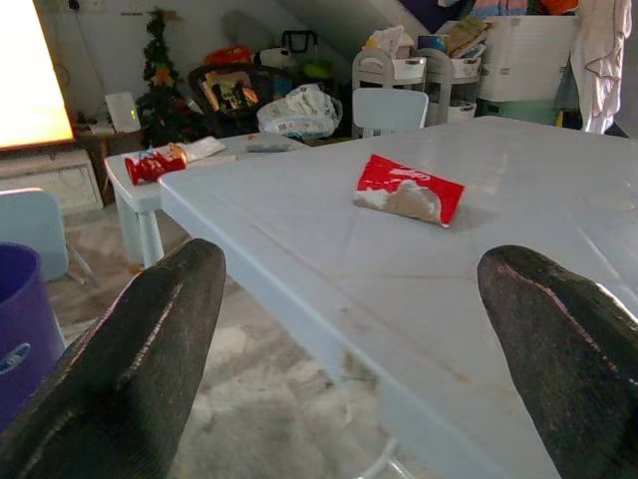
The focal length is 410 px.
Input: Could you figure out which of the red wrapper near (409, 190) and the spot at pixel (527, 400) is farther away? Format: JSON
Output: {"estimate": "red wrapper near (409, 190)"}
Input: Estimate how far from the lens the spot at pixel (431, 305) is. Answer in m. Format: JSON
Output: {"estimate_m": 0.278}
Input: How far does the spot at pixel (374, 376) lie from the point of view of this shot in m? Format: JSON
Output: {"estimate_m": 0.225}
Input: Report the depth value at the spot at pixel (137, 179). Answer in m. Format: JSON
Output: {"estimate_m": 1.251}
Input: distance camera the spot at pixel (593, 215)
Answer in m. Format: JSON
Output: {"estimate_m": 0.423}
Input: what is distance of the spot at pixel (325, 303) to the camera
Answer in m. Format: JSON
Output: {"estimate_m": 0.280}
